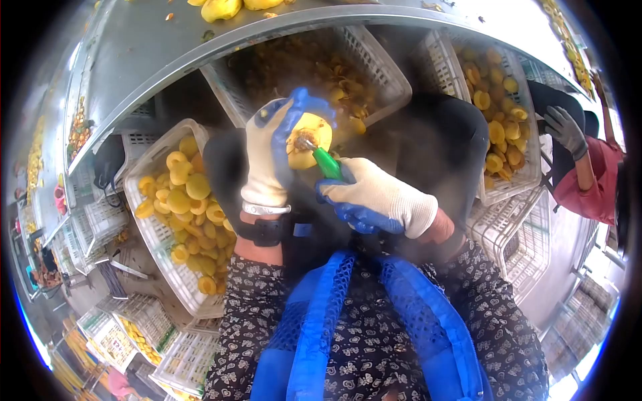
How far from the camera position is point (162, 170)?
53.4 centimetres

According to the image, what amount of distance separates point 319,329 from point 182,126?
48.7cm

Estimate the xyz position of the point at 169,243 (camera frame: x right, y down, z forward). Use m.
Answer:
(-0.501, 0.119, 0.548)

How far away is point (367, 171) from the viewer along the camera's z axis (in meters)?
0.208

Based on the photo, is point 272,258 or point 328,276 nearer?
point 328,276

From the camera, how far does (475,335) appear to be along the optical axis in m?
0.144

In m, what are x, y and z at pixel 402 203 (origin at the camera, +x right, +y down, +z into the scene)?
(0.086, -0.004, 0.198)

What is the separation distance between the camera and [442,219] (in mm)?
197

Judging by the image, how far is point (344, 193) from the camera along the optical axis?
8.36 inches

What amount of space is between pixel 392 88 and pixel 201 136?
1.487 feet

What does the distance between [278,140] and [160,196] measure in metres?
0.449

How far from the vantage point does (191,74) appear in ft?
1.959

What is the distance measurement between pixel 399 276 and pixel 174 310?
1.279 meters

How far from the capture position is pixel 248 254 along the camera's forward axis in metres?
0.250

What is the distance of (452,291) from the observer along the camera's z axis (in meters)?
0.220

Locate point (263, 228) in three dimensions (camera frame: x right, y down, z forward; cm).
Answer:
(-6.9, 2.6, 24.6)

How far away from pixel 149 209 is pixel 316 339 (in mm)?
610

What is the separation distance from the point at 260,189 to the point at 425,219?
18.5cm

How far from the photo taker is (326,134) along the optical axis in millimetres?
242
